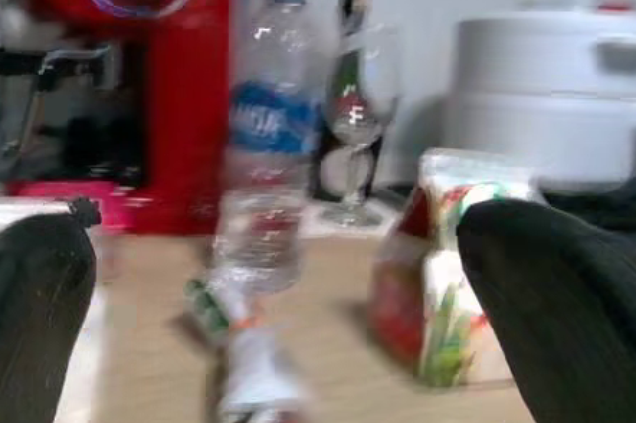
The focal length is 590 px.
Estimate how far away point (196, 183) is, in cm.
51.8
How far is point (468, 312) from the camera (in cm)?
28.9
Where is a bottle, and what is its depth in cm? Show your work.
Pixel: (275, 91)
Edges: (230, 130), (312, 139)
Size in the image = √((312 − 230)² + (139 − 130)²) = 82 px
Actual size ≈ 5.5 cm
Depth = focal length × actual size ÷ size in the image = 590 × 5.5 ÷ 82 = 39.6 cm
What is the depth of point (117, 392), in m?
0.277
